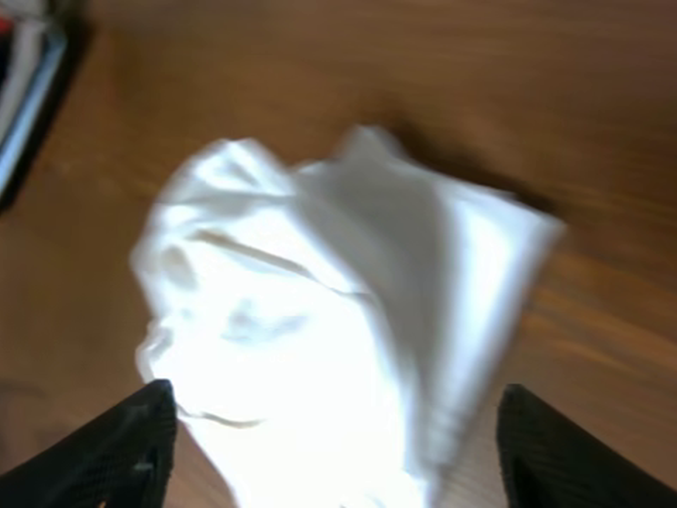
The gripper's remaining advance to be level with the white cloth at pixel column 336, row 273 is 12 cm.
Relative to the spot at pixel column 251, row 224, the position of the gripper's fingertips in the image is lower.
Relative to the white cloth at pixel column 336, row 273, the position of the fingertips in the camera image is lower.
